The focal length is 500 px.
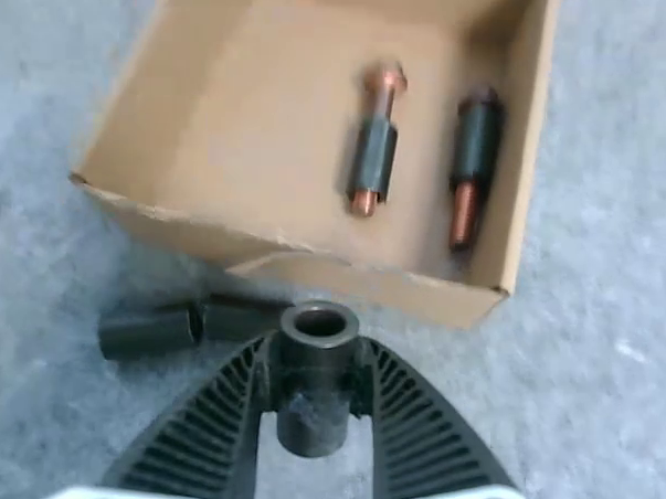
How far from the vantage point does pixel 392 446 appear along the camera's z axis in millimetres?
88

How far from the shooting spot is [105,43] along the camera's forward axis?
0.263 metres

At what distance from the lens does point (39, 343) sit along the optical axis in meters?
0.205

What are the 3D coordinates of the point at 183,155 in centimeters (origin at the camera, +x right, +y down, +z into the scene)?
(-7.0, -4.4, 23.7)

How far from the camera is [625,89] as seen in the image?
253mm

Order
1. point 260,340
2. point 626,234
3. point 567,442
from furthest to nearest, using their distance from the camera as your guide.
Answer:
point 626,234 > point 567,442 > point 260,340

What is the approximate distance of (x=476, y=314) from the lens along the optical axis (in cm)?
18.3

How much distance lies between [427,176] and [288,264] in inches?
3.40

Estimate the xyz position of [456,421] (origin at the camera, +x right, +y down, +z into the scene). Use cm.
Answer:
(2.3, 3.2, 9.2)

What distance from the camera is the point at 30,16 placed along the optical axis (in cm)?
26.9

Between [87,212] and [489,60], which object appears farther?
[489,60]

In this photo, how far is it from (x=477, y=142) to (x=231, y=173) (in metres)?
0.112

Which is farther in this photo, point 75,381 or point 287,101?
point 287,101

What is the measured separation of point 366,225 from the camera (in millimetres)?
224

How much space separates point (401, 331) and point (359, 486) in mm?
61

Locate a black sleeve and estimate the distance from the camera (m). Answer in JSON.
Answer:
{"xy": [315, 370], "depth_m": 0.110}

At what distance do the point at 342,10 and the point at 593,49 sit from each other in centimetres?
13.4

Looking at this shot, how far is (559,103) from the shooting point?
250mm
